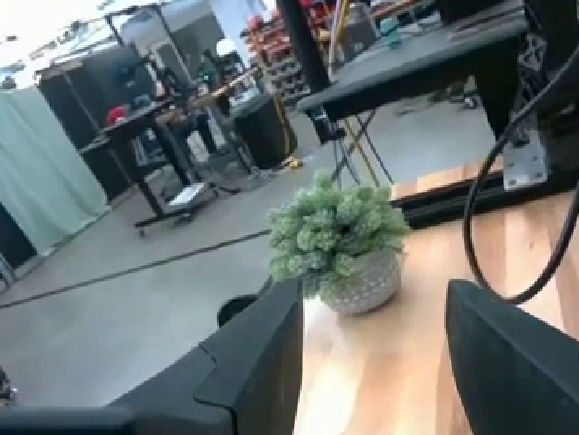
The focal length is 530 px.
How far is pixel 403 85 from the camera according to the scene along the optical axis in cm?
96.3

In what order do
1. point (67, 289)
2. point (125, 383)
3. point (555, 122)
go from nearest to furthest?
1. point (555, 122)
2. point (125, 383)
3. point (67, 289)

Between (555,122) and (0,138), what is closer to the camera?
(555,122)

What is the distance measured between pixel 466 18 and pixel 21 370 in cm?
311.7

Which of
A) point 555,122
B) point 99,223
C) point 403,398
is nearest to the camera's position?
point 403,398

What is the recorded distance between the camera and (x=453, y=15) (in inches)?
43.37

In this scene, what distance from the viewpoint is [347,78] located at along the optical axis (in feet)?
3.501

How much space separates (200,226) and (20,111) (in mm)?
2040

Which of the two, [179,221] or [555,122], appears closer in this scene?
[555,122]

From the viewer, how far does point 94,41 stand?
16.012 feet

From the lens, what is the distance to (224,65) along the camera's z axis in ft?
15.783

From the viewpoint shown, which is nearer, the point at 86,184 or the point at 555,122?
the point at 555,122

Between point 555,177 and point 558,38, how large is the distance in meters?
0.162

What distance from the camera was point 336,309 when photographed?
55.2cm

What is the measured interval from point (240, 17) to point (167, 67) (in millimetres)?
835

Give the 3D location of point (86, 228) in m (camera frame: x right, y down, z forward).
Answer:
(-1.985, 0.101, 5.326)

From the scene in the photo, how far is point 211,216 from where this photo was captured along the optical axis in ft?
13.917

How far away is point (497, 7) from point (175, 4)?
4.411 metres

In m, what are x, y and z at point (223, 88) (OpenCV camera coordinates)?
(-0.563, -1.112, 4.559)

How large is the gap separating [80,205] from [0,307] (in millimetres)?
1131

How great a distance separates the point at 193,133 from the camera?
15.360 feet

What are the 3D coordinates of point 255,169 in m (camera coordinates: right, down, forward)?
(-0.287, -0.420, 4.623)

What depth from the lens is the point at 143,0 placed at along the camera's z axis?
4.862 metres
